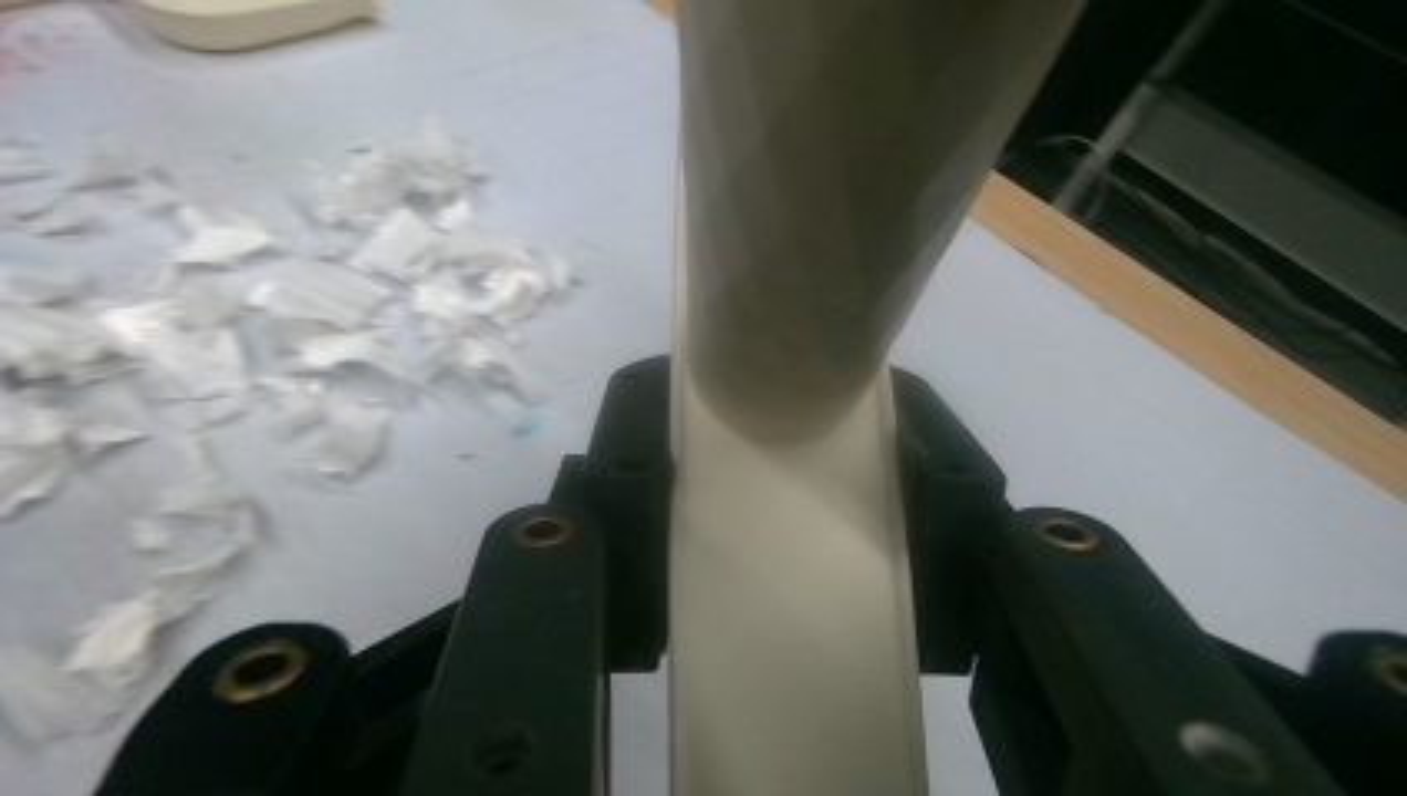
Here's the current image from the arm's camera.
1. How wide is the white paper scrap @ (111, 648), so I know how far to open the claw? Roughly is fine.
17 mm
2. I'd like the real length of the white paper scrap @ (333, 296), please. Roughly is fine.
42 mm
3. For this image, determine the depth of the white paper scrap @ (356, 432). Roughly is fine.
236 mm
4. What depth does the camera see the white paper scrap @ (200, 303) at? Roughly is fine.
252 mm
